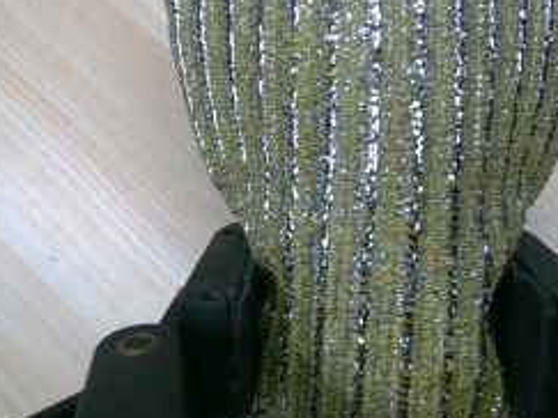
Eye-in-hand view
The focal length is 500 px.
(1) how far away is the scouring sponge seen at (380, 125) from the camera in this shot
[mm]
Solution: about 70 millimetres
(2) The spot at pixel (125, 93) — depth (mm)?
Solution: about 170 millimetres
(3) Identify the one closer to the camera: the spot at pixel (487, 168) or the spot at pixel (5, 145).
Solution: the spot at pixel (487, 168)
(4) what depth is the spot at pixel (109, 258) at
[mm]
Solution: about 164 millimetres
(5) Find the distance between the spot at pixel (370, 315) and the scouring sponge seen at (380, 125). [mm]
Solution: about 28 millimetres
